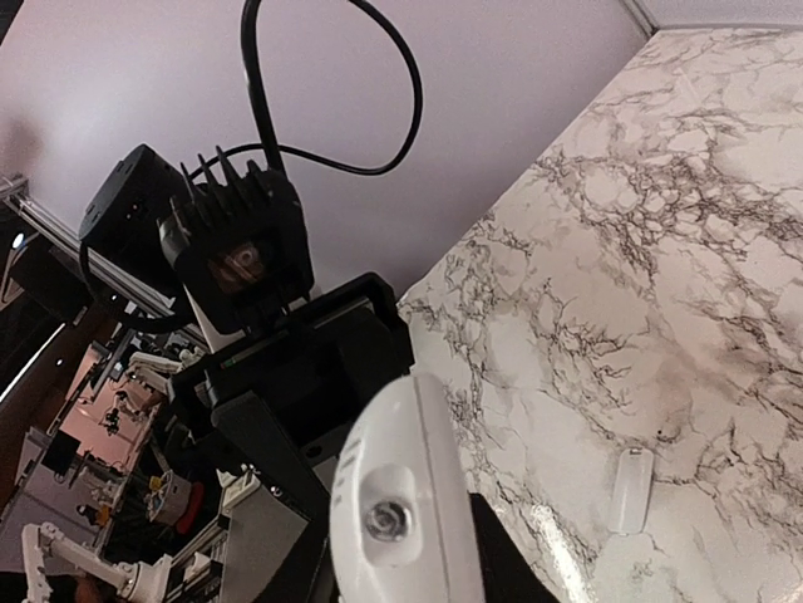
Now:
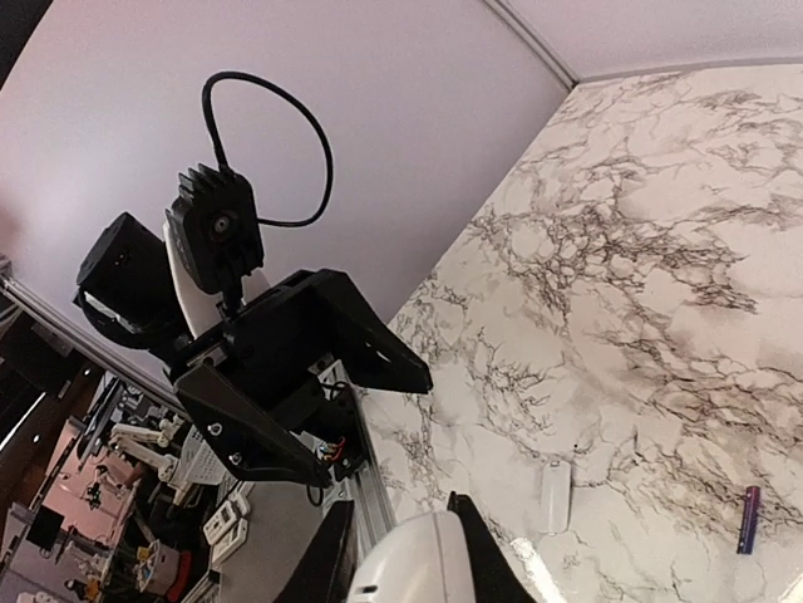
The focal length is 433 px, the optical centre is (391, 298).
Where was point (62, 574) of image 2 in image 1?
[74, 499]
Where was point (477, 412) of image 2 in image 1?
[540, 376]
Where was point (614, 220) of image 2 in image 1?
[709, 176]
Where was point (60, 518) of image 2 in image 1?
[77, 443]
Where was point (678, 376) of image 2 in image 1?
[785, 365]
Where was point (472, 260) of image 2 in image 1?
[537, 203]
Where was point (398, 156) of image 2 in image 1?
[460, 83]
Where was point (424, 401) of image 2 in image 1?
[475, 355]
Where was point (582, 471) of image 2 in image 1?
[666, 464]
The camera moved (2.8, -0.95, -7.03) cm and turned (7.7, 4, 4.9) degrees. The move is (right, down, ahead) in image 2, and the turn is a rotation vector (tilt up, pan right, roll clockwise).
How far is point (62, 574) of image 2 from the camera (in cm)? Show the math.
In image 1: (74, 499)
Lens distortion: too large to triangulate
Depth ≈ 209.2 cm
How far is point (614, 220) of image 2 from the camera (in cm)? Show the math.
In image 1: (709, 176)
Lens distortion: too large to triangulate
Depth ≈ 44.6 cm
